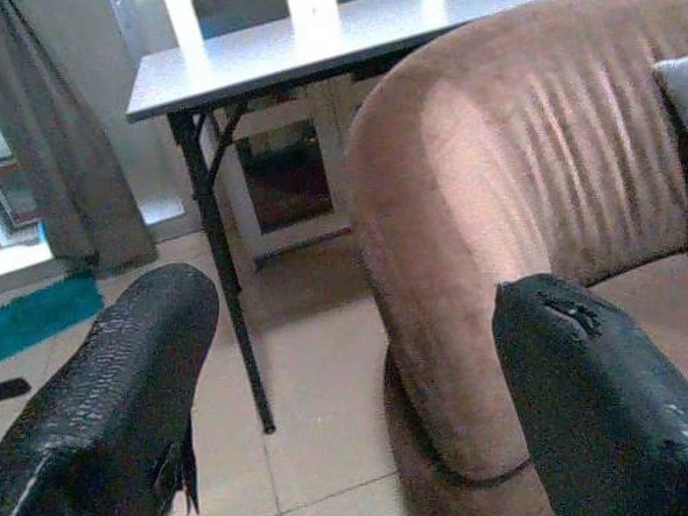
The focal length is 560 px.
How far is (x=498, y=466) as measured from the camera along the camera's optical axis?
55.3cm

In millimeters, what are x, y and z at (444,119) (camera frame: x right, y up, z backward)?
(114, 158, -640)

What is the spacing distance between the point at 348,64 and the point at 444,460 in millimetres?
564

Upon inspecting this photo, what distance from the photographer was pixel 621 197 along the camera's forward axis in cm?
76.4

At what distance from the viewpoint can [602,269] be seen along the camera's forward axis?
79.3 centimetres

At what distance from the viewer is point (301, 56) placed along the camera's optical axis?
0.872 meters

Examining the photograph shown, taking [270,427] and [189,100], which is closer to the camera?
[189,100]

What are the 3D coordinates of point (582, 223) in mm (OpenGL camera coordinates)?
(314, 46, -750)

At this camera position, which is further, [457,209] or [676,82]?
[676,82]

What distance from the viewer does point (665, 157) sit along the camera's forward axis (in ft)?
2.527

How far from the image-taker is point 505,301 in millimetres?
98

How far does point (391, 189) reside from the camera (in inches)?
22.13

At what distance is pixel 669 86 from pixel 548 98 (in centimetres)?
16.2

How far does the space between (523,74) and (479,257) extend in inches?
12.79

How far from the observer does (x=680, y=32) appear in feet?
2.543

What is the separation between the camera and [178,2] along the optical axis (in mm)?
1263

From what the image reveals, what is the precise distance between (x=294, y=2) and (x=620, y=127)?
2.905 feet

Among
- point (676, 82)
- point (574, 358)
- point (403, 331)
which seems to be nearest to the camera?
point (574, 358)

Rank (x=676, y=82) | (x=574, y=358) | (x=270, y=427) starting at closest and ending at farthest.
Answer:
(x=574, y=358)
(x=676, y=82)
(x=270, y=427)

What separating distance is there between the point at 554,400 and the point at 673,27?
0.877m

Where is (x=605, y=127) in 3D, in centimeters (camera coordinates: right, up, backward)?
(34.4, 17.2, -75.0)

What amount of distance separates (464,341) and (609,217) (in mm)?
386

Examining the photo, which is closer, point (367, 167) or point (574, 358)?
point (574, 358)
